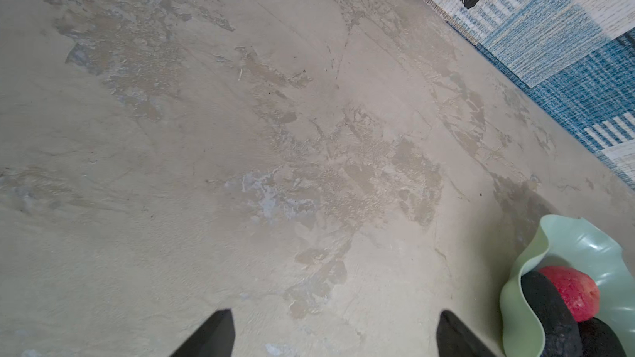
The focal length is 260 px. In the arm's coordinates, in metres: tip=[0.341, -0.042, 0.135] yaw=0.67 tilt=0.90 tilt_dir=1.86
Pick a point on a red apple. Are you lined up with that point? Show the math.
Red apple: at (575, 285)
Spot straight below the gripper: (266, 304)
Offset right in the image ≈ 0.317 m
Offset up in the image ≈ 0.008 m
Image right, in the arm's axes = (cos(yaw), sin(yaw)) = (cos(0.67), sin(0.67)) = (0.784, 0.621)
Image up, in the arm's axes = (-sin(yaw), cos(yaw)) = (-0.621, 0.784)
Move = offset right * image right + offset up * image up = 0.317 * (0.784, 0.621) + 0.008 * (-0.621, 0.784) = (0.244, 0.203) m
Target = tip + move = (0.341, -0.042) + (0.244, 0.203) = (0.585, 0.161) m
Length of the move = sqrt(0.244^2 + 0.203^2) = 0.317 m
Lined up (within 0.02 m)? 0.317 >= 0.02, so no
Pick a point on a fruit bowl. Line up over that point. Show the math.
Fruit bowl: at (569, 243)
Spot straight below the gripper: (266, 304)
Offset right in the image ≈ 0.340 m
Offset up in the image ≈ 0.051 m
Image right, in the arm's axes = (cos(yaw), sin(yaw)) = (cos(0.67), sin(0.67)) = (0.784, 0.621)
Image up, in the arm's axes = (-sin(yaw), cos(yaw)) = (-0.621, 0.784)
Move = offset right * image right + offset up * image up = 0.340 * (0.784, 0.621) + 0.051 * (-0.621, 0.784) = (0.235, 0.251) m
Target = tip + move = (0.341, -0.042) + (0.235, 0.251) = (0.576, 0.209) m
Length of the move = sqrt(0.235^2 + 0.251^2) = 0.344 m
Lined up before moving (within 0.02 m)? 0.344 >= 0.02, so no
